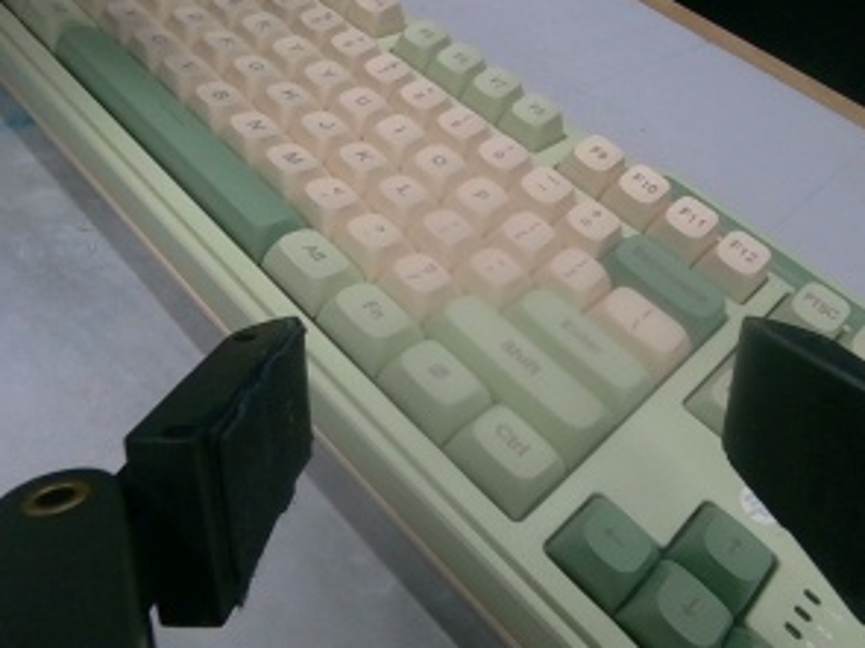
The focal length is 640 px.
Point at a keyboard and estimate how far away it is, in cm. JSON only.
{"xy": [362, 192], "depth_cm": 19.0}
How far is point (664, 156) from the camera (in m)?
0.301
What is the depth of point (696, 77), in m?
0.371
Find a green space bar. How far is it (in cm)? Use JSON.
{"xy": [233, 194], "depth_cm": 17.3}
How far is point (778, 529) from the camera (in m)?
0.147
